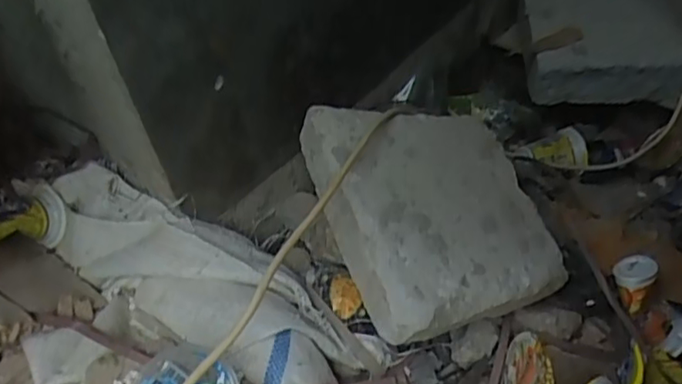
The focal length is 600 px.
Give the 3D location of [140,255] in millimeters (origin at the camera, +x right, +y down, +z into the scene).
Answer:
(-188, 60, 568)

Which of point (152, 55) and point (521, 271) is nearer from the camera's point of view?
point (152, 55)

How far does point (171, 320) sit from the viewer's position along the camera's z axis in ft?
1.801

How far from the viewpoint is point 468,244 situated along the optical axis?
0.582m

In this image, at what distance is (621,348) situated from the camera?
2.098 feet

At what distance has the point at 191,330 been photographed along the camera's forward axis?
544 mm

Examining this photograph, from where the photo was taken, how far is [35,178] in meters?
0.662

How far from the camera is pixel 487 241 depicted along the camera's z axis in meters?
0.593

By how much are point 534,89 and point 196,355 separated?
1.962 ft

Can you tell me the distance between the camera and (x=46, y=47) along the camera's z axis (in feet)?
1.787

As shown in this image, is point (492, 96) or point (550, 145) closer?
point (550, 145)

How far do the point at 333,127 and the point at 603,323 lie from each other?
1.202 feet

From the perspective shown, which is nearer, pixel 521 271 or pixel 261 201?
pixel 521 271

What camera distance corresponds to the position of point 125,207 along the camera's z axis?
2.015ft

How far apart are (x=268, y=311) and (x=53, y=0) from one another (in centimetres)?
31.1

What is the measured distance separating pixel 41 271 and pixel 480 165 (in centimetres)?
46.4

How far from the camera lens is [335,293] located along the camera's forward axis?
0.632 m

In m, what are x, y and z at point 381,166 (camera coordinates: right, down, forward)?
(0.041, -0.025, 0.596)

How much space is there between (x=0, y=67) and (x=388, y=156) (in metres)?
0.468

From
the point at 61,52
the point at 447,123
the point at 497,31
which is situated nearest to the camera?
the point at 61,52

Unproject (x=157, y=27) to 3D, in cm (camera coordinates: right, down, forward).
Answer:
(-14.3, -12.8, 47.0)

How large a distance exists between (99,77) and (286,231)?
29.6 centimetres

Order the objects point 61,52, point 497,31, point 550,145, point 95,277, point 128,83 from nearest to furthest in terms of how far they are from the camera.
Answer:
1. point 128,83
2. point 61,52
3. point 95,277
4. point 550,145
5. point 497,31
